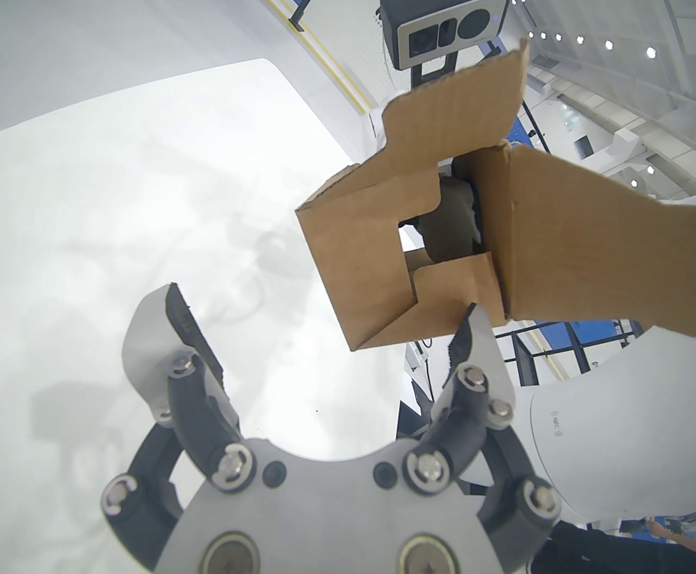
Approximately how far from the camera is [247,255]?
0.34 meters

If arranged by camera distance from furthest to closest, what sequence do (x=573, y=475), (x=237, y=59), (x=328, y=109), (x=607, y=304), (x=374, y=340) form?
1. (x=328, y=109)
2. (x=237, y=59)
3. (x=573, y=475)
4. (x=374, y=340)
5. (x=607, y=304)

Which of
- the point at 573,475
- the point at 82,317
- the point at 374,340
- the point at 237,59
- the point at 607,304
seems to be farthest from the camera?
the point at 237,59

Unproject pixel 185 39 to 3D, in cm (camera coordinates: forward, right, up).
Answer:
(127.4, -78.7, 134.9)

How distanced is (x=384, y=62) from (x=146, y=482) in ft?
10.68

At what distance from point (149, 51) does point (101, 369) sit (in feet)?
5.30

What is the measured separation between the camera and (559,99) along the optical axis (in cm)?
421.9

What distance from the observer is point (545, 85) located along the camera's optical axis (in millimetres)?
4302

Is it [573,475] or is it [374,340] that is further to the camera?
[573,475]

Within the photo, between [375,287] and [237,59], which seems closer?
[375,287]

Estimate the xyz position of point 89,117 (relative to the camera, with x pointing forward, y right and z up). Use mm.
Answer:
(252, -257, 185)

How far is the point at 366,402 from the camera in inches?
15.82

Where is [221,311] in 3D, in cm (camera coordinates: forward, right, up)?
(28.8, -12.4, -2.2)

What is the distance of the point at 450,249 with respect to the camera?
0.456ft

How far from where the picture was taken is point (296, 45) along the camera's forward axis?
217.3cm

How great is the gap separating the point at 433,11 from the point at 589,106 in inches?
261.38

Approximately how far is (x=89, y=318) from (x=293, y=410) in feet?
0.73

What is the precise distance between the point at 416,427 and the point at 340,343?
1.997ft

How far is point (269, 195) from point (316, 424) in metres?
0.34

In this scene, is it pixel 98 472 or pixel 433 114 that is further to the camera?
pixel 98 472

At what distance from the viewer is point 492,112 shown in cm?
7.1

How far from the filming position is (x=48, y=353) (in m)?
0.18

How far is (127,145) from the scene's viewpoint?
273 millimetres
